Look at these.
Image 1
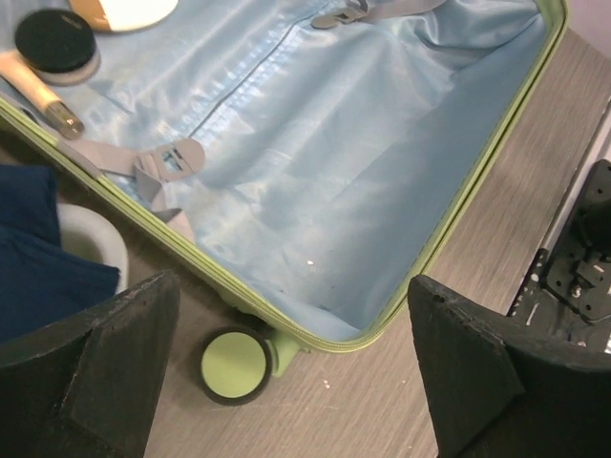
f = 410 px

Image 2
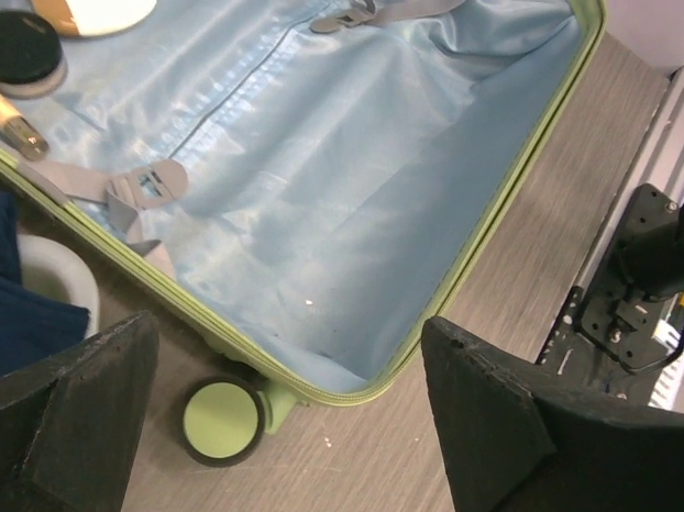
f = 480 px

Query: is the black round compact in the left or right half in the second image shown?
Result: left
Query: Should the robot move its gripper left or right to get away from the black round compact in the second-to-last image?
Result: right
